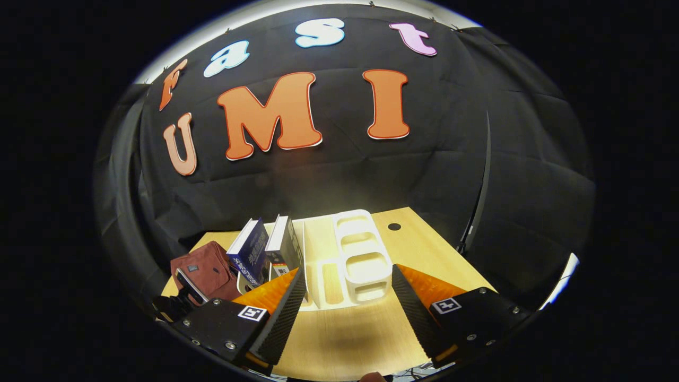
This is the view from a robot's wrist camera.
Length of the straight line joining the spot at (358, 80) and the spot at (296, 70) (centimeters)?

Estimated: 21.0 cm.

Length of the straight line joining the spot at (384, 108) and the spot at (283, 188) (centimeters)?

Estimated: 49.2 cm.

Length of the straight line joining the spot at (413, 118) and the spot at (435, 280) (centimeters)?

Estimated: 61.5 cm.

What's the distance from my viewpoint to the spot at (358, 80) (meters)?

I'd say 0.438 m.

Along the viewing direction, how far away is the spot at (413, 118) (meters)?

It's about 0.526 m away.

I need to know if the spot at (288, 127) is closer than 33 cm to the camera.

nope

